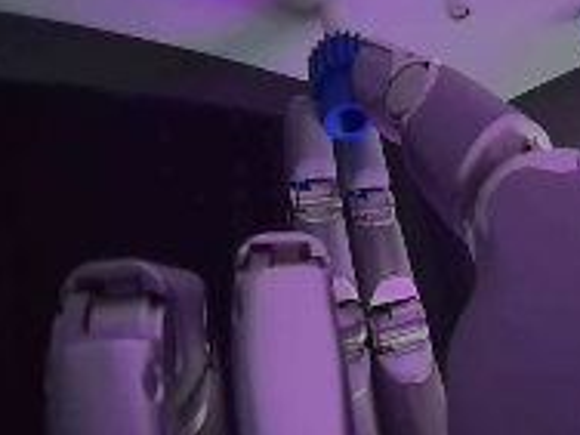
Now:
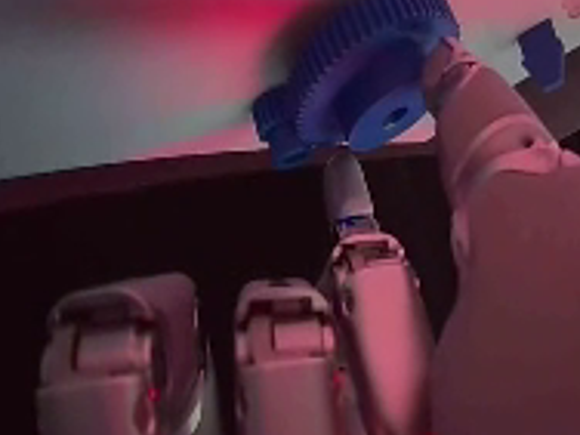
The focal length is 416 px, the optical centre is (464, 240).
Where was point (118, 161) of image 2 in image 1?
[133, 37]
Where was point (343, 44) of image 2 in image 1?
moved
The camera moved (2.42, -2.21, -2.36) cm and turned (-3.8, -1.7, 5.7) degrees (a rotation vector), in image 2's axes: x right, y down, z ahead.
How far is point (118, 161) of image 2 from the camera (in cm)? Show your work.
In image 1: (133, 37)
Lens distortion: too large to triangulate
Depth ≈ 11.9 cm
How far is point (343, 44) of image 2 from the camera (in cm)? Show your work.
In image 1: it moved, so can't triangulate
Depth ≈ 11.0 cm
